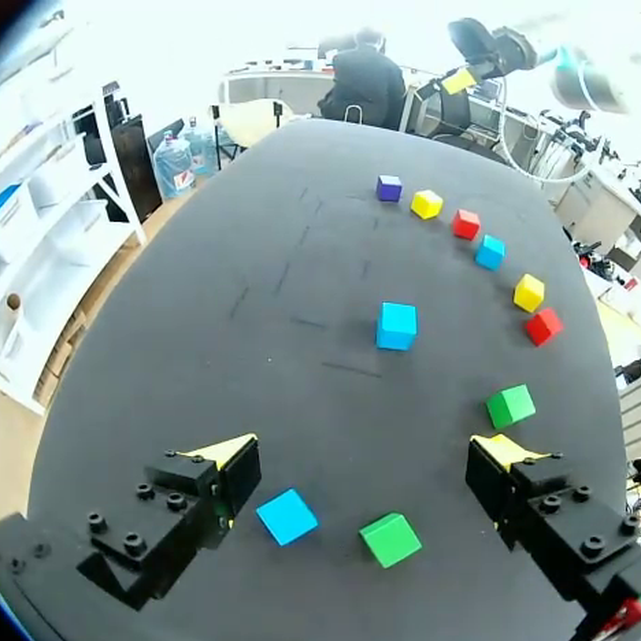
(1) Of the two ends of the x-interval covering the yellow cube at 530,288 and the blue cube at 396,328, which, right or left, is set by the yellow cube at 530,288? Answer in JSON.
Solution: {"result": "right"}
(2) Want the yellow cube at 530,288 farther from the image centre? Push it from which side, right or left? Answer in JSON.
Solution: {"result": "left"}
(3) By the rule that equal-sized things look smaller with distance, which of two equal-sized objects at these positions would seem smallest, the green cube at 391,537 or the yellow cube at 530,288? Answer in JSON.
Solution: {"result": "the yellow cube"}
